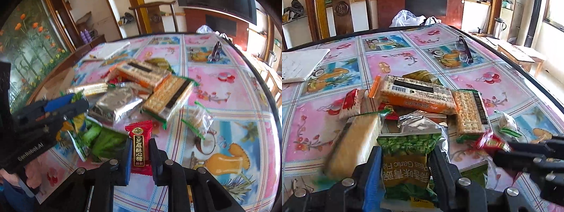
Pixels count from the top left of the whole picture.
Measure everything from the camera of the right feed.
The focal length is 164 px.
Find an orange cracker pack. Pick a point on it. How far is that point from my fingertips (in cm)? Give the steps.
Where the fingertips would meet: at (406, 150), depth ~ 13.1 cm
Orange cracker pack: at (421, 95), depth ~ 22.0 cm
Forward = object depth - fingertip depth = 22.0 - 13.1 = 8.9 cm
Right of the fingertips ~ 2.0 cm
Down from the fingertips ~ -5.1 cm
Total distance = sqrt(forward**2 + right**2 + down**2) = sqrt(8.9**2 + 2.0**2 + (-5.1)**2) = 10.5 cm
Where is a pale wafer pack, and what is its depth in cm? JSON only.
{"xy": [357, 144], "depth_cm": 17.4}
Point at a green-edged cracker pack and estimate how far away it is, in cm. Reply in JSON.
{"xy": [469, 112], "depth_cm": 21.6}
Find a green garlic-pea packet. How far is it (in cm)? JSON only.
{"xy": [407, 163], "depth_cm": 11.4}
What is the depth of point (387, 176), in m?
0.118
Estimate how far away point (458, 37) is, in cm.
45.9
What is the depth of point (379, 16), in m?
1.398
